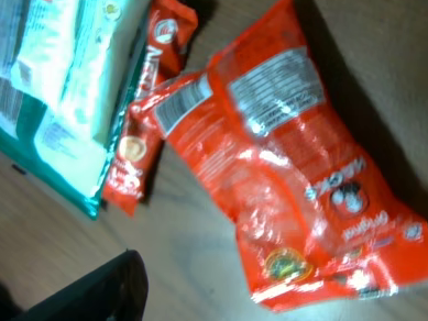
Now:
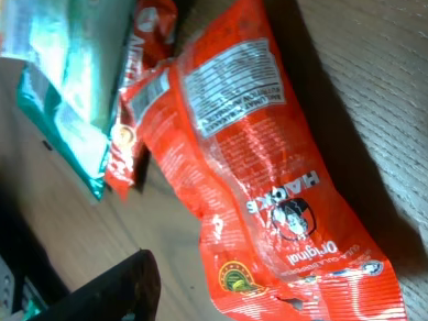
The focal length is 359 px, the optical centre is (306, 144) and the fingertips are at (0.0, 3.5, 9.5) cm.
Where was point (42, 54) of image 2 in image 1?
[33, 70]
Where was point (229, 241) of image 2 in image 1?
[276, 231]
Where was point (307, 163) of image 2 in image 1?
[355, 150]
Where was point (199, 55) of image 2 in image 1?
[244, 63]
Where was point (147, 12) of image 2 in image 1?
[166, 24]
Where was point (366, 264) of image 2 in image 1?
[409, 227]
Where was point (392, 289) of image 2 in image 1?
out of view
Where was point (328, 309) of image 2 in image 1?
[375, 274]
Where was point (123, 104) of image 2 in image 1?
[132, 117]
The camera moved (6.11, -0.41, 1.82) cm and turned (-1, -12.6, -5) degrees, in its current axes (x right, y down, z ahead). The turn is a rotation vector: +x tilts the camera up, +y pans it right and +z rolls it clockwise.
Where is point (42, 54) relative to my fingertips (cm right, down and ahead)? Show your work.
Same point in image 1: (33, 70)
Lens distortion: small
Without the rotation = (33, 70) rotated by (1, 12.6, 5) degrees = (147, 55)
Parallax in x = 147 - 42 = 105 px
Pixels from centre = 147 - 306 = -159 px
Depth = (focal length * move right - pixels from centre * move ahead) / parallax = (359 * 6.11 - (-159) * 1.82) / 105 = (2193.49 - (-289.38)) / 105 = 2482.87 / 105 = 23.6 cm
Right of the camera ≈ -17.7 cm
Down from the camera ≈ -6.0 cm
From the fingertips = (right, down, depth) - fingertips = (-17.7, -6.0, 23.6) - (0.0, 3.5, 9.5) = (-17.7, -9.5, 14.1) cm
Is that point where the fingertips would close? no
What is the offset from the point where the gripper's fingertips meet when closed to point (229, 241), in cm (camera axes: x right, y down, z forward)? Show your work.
Same point in image 1: (276, 231)
Lens distortion: small
Without the rotation = (276, 231) rotated by (1, 12.6, 5) degrees = (348, 225)
Parallax in x = 348 - 229 = 119 px
Pixels from centre = 348 - 306 = 42 px
Depth = (focal length * move right - pixels from centre * move ahead) / parallax = (359 * 6.11 - 42 * 1.82) / 119 = (2193.49 - 76.44) / 119 = 2117.05 / 119 = 17.8 cm
Right of the camera = (x - centre x) * depth / focal length = (229 - 306) * 17.8 / 359 = -3.8 cm
Down from the camera = (y - centre y) * depth / focal length = (241 - 144) * 17.8 / 359 = 4.8 cm
From the fingertips = (right, down, depth) - fingertips = (-3.8, 4.8, 17.8) - (0.0, 3.5, 9.5) = (-3.8, 1.3, 8.3) cm
Is that point where the fingertips would close? no
